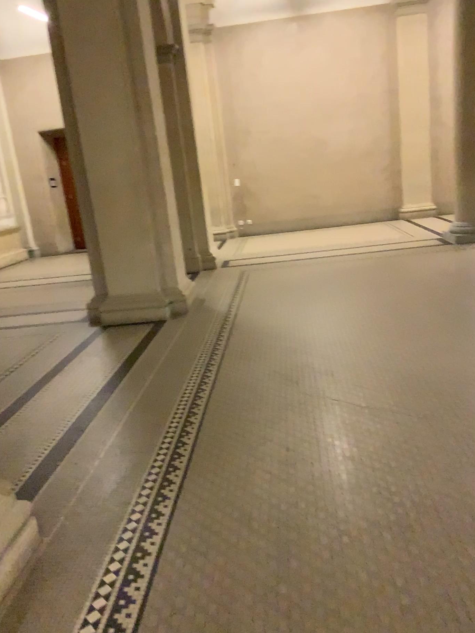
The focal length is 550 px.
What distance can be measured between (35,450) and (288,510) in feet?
5.06

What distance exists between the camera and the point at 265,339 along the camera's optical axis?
4.59 meters

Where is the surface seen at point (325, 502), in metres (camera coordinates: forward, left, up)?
(2.33, -0.37, -0.79)

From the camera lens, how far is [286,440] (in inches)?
114

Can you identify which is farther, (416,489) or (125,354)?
(125,354)

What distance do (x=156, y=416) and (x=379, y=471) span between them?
143 cm

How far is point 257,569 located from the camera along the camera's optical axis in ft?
6.54

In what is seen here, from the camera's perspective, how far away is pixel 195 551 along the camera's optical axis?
2134mm

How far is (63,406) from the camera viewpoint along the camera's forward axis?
3.68 meters

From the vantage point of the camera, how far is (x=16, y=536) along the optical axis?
208 centimetres

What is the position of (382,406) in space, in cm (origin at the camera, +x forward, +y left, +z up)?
(316, -83, -52)

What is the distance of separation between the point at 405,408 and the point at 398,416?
111 mm

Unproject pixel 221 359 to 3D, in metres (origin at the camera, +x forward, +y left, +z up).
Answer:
(4.23, 0.12, -0.33)

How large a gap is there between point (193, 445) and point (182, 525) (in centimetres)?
69

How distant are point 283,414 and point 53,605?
163 centimetres

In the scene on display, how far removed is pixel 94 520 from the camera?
2.39m

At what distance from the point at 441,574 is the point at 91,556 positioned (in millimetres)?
1295

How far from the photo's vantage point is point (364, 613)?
5.73 ft

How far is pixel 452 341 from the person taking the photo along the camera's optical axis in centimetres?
406
